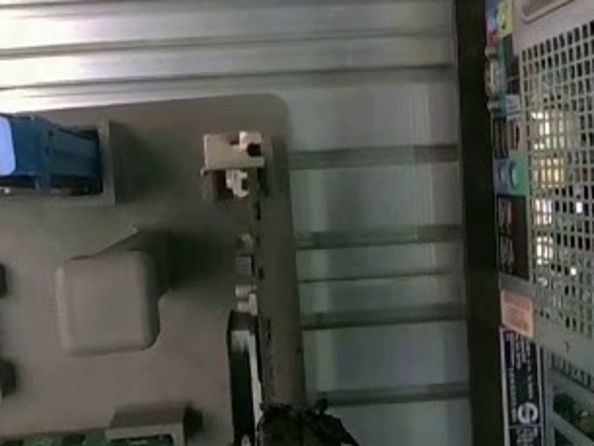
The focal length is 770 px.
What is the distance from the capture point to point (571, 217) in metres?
0.288

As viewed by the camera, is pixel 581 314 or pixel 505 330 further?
pixel 505 330

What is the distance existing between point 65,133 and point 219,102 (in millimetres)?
103

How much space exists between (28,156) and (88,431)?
0.634ft

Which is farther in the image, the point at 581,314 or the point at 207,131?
the point at 207,131

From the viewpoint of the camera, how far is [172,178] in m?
0.367

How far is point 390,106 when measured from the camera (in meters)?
0.381

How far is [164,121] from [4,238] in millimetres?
95

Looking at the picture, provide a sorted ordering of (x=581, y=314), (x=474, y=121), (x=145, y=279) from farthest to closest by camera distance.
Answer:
(x=474, y=121) > (x=581, y=314) > (x=145, y=279)

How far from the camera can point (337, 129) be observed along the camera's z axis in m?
0.380

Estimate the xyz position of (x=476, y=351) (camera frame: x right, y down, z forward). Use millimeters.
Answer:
(86, 62, 375)

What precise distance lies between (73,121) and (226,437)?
0.557 feet

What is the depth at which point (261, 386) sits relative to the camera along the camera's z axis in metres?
0.302

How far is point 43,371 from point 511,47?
0.263 metres

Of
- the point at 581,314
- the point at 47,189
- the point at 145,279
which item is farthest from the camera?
the point at 581,314

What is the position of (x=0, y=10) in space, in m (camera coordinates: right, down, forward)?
(-0.145, -0.104, 0.365)

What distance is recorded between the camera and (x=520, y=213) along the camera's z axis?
0.338 m

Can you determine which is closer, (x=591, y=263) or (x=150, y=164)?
(x=591, y=263)

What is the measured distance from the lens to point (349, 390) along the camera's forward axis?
388 millimetres

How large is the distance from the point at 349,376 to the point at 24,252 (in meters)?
0.171

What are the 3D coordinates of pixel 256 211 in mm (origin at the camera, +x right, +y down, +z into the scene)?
(-17, -5, 307)

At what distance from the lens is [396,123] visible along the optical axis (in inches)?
15.02

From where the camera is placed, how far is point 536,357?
1.232ft
